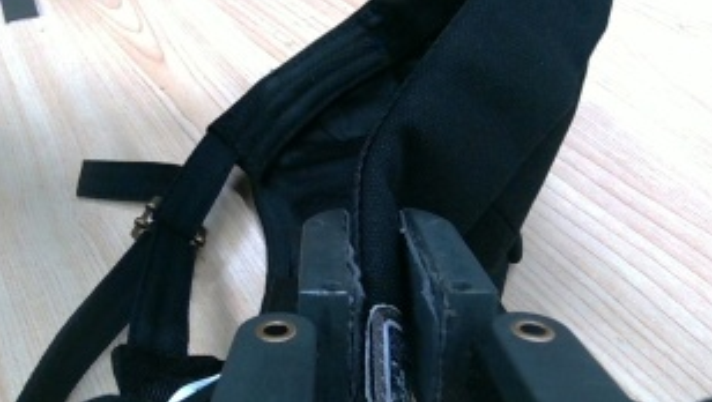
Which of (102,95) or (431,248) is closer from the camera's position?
(431,248)

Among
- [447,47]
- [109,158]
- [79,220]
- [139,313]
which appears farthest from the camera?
[109,158]

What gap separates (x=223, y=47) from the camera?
294 millimetres

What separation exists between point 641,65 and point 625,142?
0.073 m

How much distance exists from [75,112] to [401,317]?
0.232 meters

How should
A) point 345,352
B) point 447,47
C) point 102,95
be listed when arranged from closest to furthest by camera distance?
point 345,352 < point 447,47 < point 102,95

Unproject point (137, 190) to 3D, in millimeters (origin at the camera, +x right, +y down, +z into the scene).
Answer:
(-95, -5, 212)

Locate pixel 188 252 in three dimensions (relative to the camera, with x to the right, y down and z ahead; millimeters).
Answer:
(-64, 20, 188)

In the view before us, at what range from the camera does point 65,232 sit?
0.197m

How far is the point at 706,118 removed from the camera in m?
0.259

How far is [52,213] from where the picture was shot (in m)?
0.204

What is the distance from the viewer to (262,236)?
198mm

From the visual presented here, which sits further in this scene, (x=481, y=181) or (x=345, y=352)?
(x=481, y=181)

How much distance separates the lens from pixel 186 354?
16.3 centimetres

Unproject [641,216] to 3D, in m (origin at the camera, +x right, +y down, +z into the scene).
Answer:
(0.118, 0.006, 0.213)

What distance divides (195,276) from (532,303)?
0.124 m

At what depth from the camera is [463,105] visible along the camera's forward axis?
0.125m

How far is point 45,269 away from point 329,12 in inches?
8.91

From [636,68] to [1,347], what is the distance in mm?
329

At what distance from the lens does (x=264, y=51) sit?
0.954ft

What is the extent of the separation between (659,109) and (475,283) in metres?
0.238

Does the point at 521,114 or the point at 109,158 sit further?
the point at 109,158

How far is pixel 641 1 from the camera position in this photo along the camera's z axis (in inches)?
13.53
